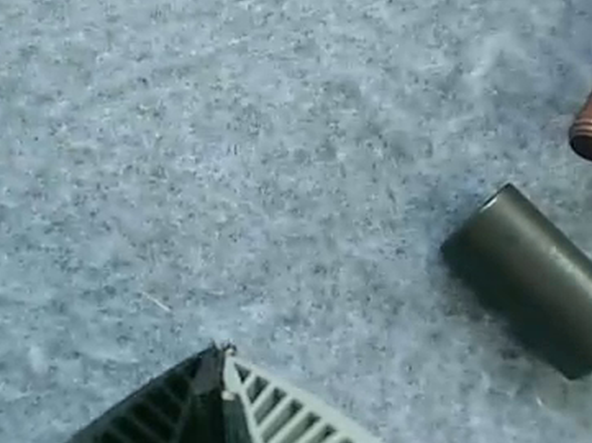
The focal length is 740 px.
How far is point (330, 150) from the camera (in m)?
0.15
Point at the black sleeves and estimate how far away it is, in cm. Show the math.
Pixel: (540, 279)
Edge pixels: (510, 319), (578, 250)
Span in the image = √((578 - 510)² + (319 - 250)²) = 97 px
Actual span ≈ 1.6 cm
Depth = focal length × actual span / span in the image = 740 × 1.6 / 97 = 12.2 cm
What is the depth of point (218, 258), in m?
0.15
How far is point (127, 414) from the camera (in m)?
0.11
